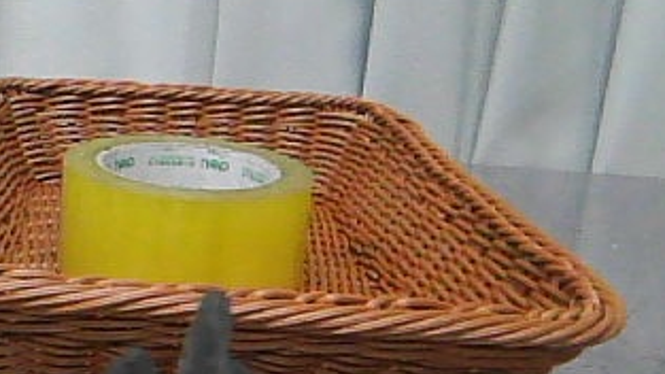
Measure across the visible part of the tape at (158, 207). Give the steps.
Physical size ≈ 10.4 cm
Edges: (63, 201), (309, 219)
Apparent size = √((309 - 63)² + (219 - 201)²) = 247 px
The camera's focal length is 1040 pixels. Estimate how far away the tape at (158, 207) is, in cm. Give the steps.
Distance = focal length · physical size / apparent size = 1040 · 10.4 / 247 = 43.8 cm
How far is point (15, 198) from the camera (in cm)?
54.7
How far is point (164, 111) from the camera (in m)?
0.618
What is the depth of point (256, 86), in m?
0.790
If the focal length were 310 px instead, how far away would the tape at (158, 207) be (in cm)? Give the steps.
Distance = focal length · physical size / apparent size = 310 · 10.4 / 247 = 13.1 cm
